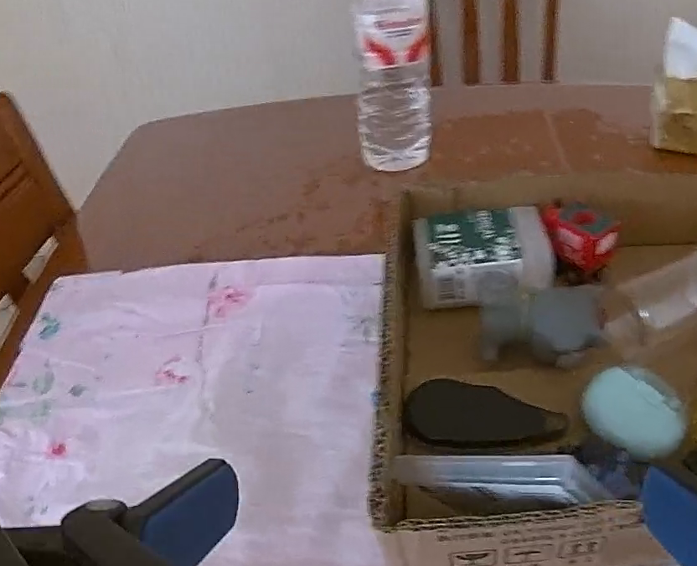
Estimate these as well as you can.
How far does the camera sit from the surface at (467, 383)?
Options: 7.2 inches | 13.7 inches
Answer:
13.7 inches
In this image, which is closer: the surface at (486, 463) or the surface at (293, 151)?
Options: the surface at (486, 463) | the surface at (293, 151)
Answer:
the surface at (486, 463)
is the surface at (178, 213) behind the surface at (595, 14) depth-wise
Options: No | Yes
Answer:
No
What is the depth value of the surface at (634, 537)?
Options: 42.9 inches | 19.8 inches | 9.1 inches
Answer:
9.1 inches
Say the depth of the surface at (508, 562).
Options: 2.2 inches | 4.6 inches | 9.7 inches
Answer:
9.7 inches
